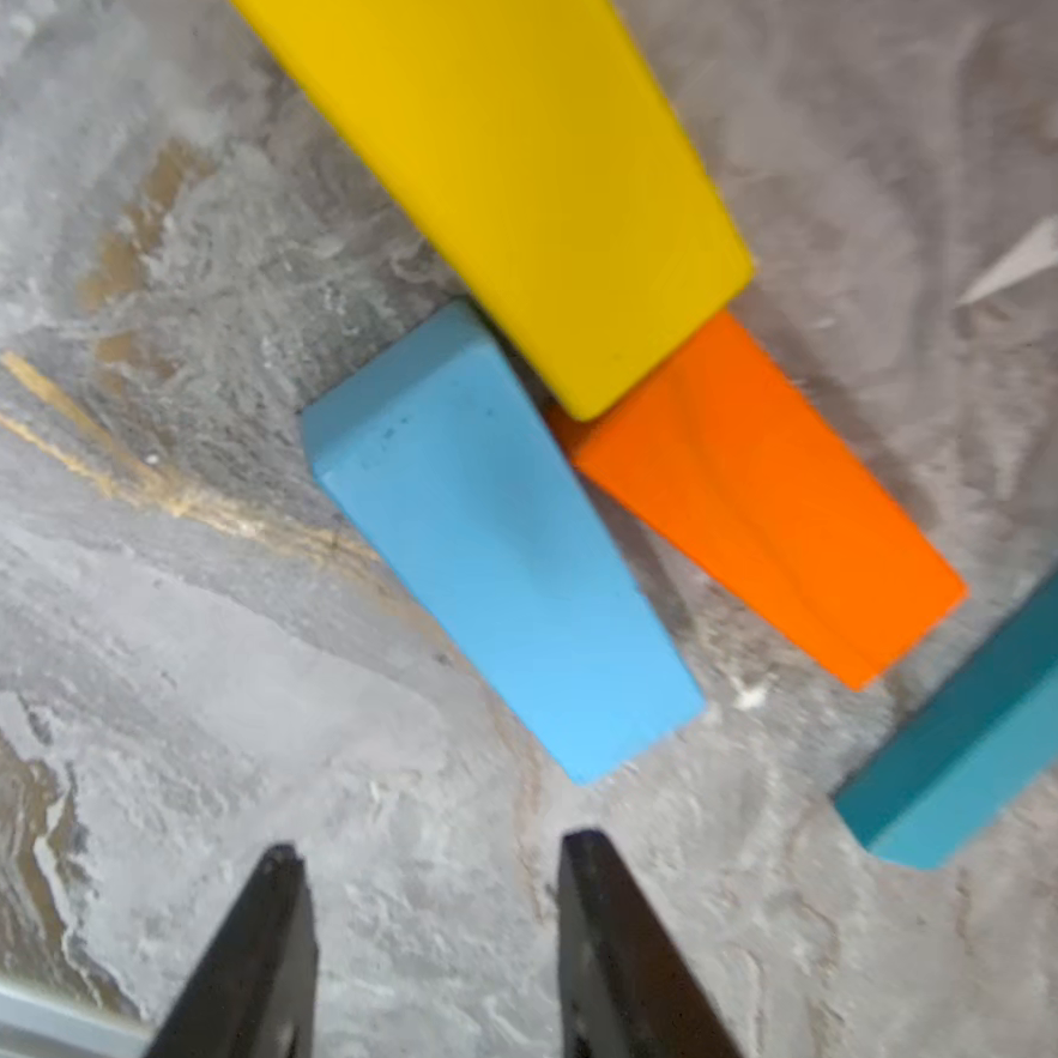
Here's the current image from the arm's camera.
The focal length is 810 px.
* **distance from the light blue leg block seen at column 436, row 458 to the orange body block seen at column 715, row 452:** 4.3 cm
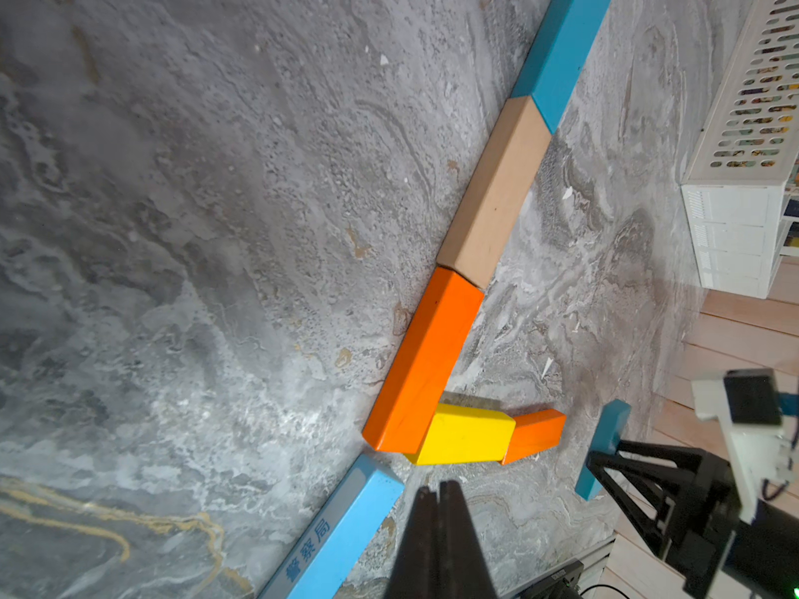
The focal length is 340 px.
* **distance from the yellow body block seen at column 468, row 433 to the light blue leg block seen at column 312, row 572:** 10.1 cm
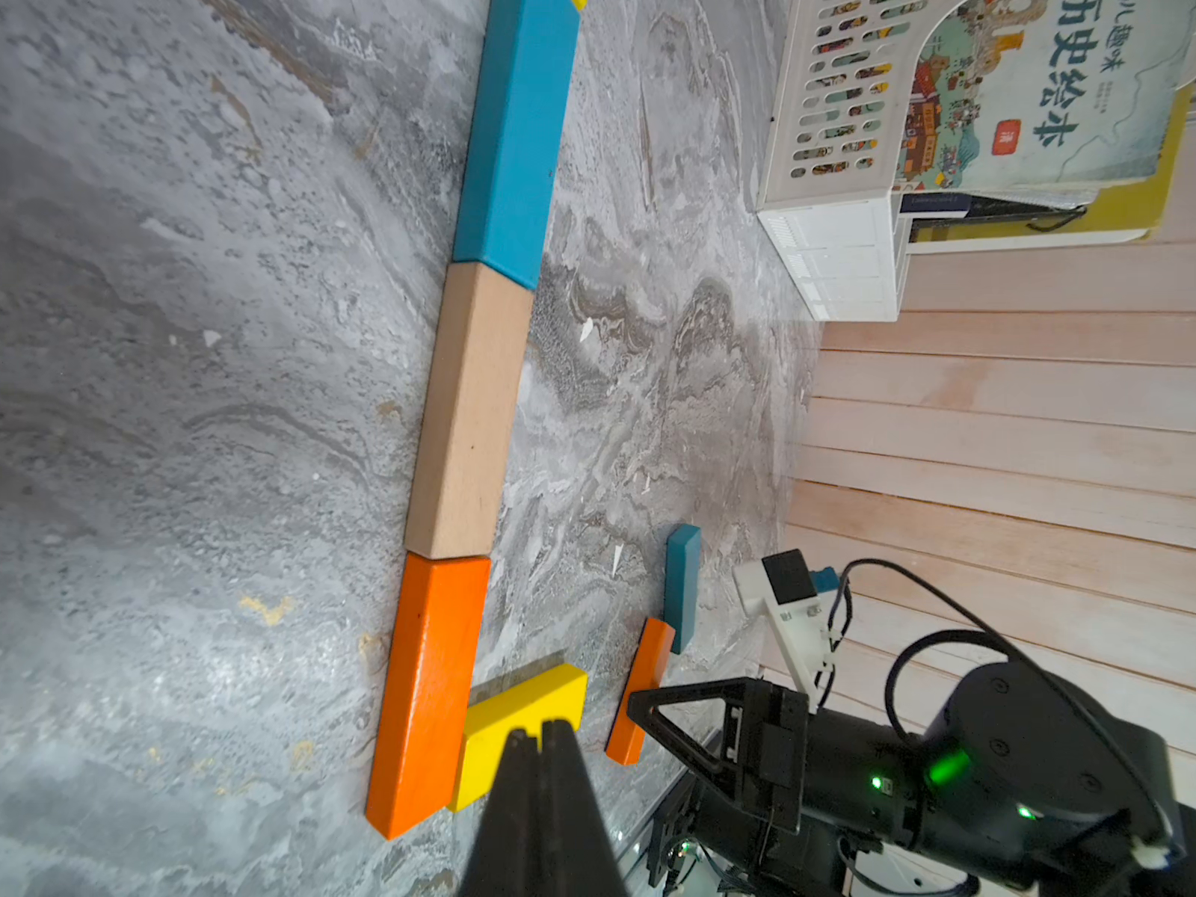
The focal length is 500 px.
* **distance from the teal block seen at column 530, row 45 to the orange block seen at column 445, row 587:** 16.6 cm
